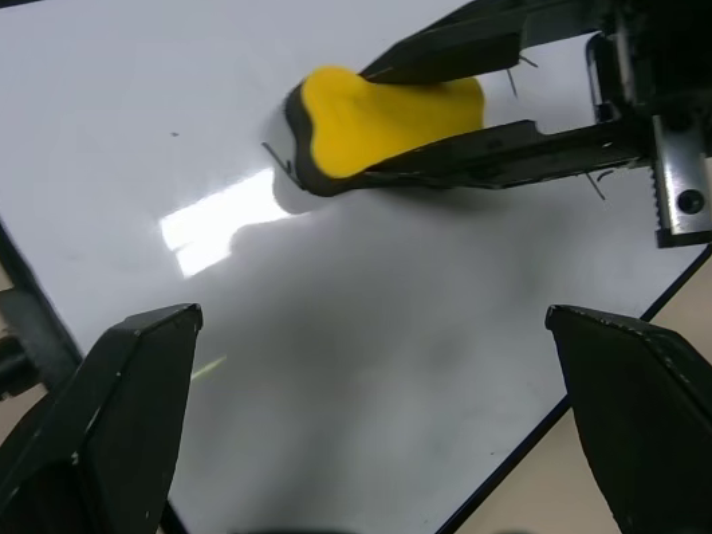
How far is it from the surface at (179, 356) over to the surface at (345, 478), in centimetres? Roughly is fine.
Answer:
About 7 centimetres apart.
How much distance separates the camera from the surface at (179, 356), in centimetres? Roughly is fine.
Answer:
Its depth is about 9 centimetres.
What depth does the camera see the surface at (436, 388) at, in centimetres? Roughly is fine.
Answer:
The surface at (436, 388) sits about 16 centimetres away.
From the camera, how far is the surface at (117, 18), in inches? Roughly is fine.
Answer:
About 5 inches from the camera.
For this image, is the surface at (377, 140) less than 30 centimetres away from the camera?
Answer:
Yes
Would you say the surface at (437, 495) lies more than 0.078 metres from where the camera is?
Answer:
Yes
